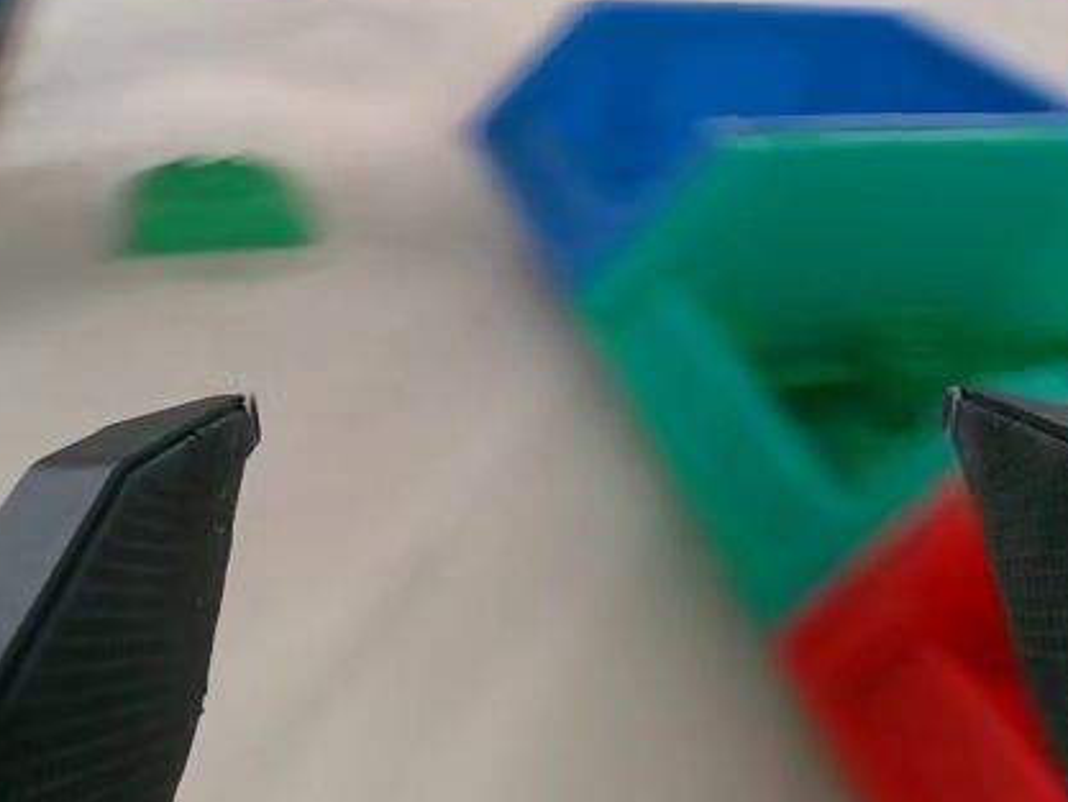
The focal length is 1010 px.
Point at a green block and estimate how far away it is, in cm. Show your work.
Location: (190, 203)
Edge pixels: (132, 209), (303, 200)
Size in pixels = √((303 − 132)² + (209 − 200)²) = 171 px
True size ≈ 5.4 cm
Depth = focal length × true size / size in pixels = 1010 × 5.4 / 171 = 31.9 cm
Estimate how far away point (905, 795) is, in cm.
17.0
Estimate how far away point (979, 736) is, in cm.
16.3
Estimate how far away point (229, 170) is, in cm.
34.1
